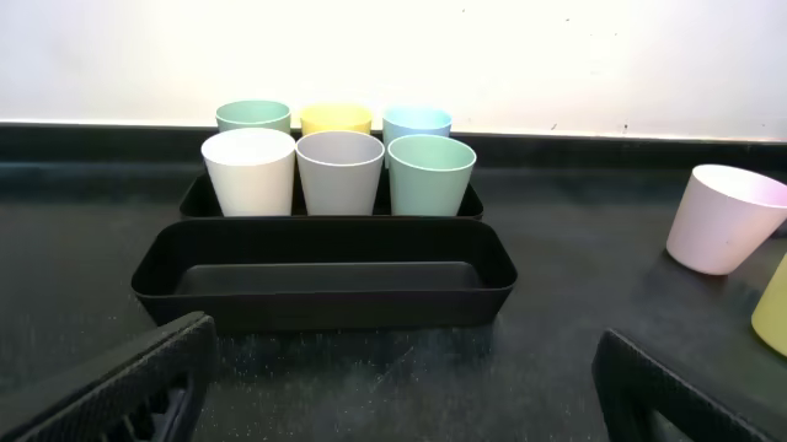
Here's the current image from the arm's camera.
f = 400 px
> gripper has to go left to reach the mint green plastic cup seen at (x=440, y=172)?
no
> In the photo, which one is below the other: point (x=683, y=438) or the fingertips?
point (x=683, y=438)
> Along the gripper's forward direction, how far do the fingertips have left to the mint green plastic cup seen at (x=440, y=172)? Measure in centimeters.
23.6 cm
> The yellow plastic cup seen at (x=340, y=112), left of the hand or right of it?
left
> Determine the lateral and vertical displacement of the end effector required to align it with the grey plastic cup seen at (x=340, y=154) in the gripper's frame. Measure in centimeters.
left by 6.3 cm, then down by 3.9 cm
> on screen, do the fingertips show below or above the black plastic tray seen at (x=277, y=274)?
below
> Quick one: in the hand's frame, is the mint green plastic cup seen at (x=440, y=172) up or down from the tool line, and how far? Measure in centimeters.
down by 3.3 cm
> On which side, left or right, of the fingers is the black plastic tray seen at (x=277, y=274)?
left
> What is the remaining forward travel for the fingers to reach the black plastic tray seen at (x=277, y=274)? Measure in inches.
7.5 in
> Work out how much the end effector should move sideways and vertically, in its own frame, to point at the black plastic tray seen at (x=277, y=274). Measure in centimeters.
left by 9.9 cm, then down by 10.7 cm
